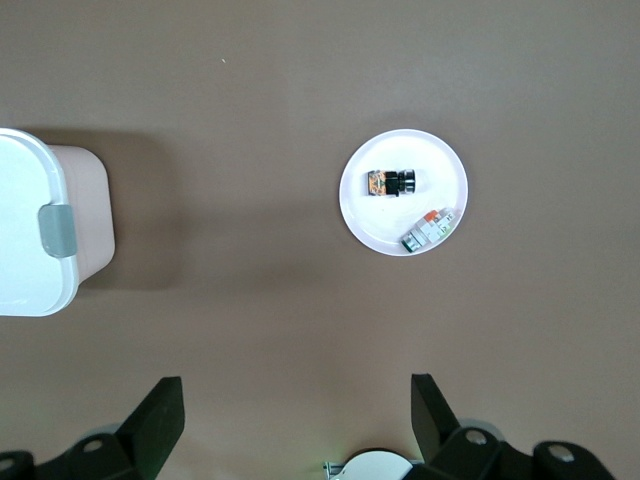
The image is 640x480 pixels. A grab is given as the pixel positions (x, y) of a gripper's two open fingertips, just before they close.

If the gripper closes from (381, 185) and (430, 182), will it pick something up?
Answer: No

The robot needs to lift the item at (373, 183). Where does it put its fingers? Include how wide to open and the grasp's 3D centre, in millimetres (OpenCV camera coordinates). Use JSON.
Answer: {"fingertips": [[390, 163], [391, 202]], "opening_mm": 57, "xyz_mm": [100, -86, 570]}

